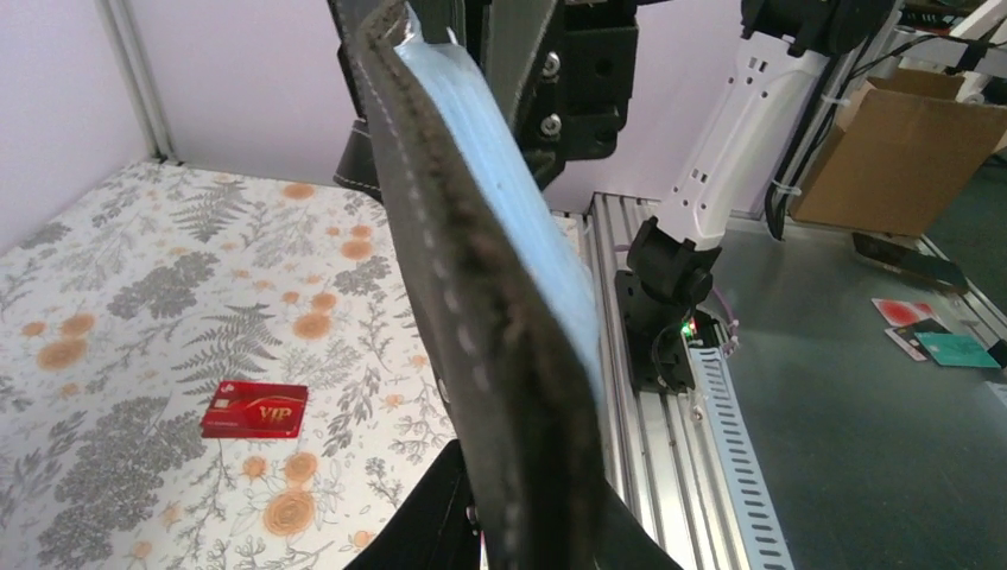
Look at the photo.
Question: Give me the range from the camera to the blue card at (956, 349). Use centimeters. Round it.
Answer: 67 cm

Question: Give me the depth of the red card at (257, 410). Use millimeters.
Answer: 490 mm

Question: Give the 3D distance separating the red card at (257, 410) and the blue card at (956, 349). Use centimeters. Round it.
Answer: 85 cm

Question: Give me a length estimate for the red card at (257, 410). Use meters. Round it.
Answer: 0.09 m

